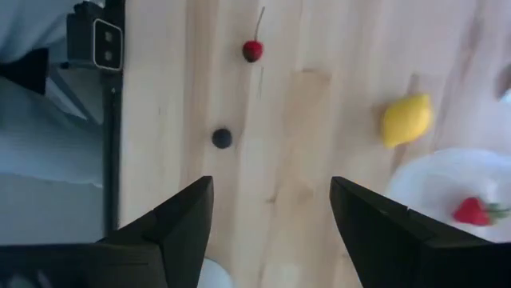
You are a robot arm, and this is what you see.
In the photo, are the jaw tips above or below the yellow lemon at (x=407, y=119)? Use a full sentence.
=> In the photo, the jaw tips are below the yellow lemon at (x=407, y=119).
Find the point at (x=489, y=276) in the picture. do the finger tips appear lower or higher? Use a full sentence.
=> The finger tips are higher in the picture.
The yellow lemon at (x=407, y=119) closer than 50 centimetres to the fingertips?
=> Yes
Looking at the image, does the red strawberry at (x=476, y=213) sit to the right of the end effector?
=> Yes
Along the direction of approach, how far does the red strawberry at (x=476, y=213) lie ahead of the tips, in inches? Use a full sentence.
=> The approach depth from the fingertips to the red strawberry at (x=476, y=213) is about 5.7 inches.
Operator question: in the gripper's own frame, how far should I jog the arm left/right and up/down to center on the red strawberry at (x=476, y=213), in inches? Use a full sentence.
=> Aligning the claw with the red strawberry at (x=476, y=213) in the tool frame takes 9.4 inches right and 4.7 inches down.
